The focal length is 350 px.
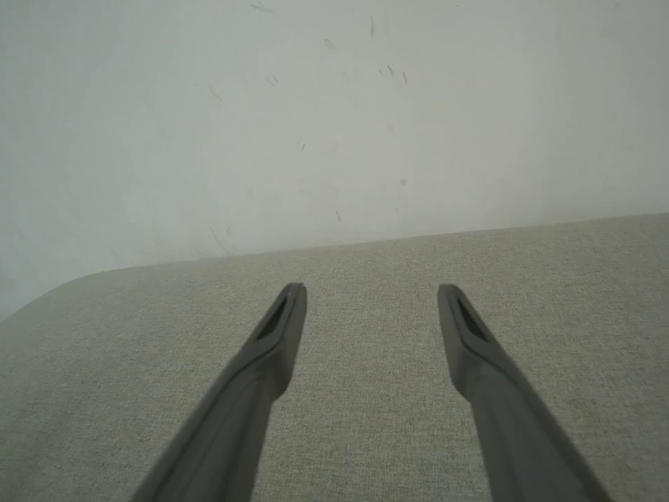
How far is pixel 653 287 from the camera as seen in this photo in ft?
0.853

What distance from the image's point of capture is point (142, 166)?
0.677 metres

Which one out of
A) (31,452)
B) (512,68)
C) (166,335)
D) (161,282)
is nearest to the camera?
(31,452)

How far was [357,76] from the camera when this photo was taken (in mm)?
497

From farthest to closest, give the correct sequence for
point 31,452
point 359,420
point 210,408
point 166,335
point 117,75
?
point 117,75, point 166,335, point 31,452, point 359,420, point 210,408

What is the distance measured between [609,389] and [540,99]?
1.329 ft

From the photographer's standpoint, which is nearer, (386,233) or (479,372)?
(479,372)

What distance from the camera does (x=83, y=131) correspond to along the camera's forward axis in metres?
0.672

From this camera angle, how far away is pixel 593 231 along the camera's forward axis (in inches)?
14.46

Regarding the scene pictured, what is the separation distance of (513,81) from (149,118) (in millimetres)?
587

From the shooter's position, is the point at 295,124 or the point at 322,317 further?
the point at 295,124

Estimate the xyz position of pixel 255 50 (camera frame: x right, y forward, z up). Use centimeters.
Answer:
(-11.5, 51.7, 29.5)

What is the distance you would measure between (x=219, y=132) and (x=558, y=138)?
1.754 feet

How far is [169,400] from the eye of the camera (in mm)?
286

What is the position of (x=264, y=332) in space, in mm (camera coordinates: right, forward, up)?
(-18, 92, -21)

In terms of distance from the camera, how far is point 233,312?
37.6 centimetres

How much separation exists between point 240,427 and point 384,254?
0.368 metres

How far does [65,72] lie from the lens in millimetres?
620

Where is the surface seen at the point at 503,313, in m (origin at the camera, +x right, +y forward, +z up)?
(0.141, 0.274, -0.052)

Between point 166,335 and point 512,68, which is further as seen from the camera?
point 512,68

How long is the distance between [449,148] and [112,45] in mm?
559

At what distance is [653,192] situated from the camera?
18.18 inches

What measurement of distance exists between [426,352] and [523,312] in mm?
91
